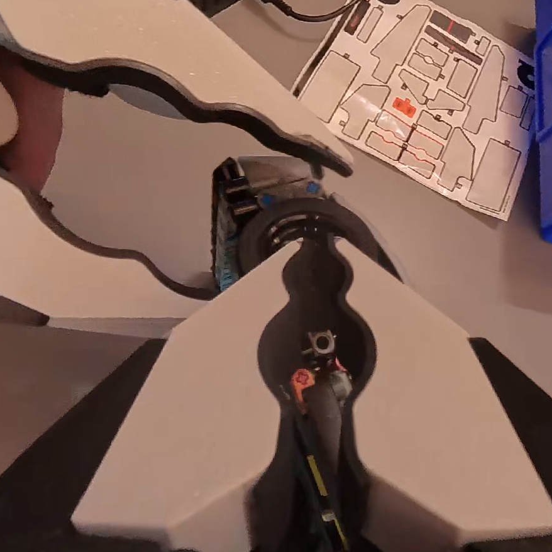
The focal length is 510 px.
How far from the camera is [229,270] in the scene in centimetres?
17.1

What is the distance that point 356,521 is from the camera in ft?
0.242

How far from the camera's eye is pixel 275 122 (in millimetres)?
140

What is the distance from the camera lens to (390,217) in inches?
12.18

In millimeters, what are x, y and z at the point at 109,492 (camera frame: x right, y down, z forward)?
(-21, 29, 69)

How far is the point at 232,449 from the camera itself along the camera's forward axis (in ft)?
0.241

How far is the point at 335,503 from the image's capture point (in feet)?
0.586

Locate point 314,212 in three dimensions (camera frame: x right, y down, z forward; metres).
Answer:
(0.013, -0.019, 0.156)

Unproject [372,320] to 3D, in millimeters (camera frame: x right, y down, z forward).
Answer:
(20, 9, 98)

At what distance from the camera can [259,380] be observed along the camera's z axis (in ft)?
0.280

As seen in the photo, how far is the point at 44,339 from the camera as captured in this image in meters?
0.260

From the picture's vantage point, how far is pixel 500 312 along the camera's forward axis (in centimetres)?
29.8
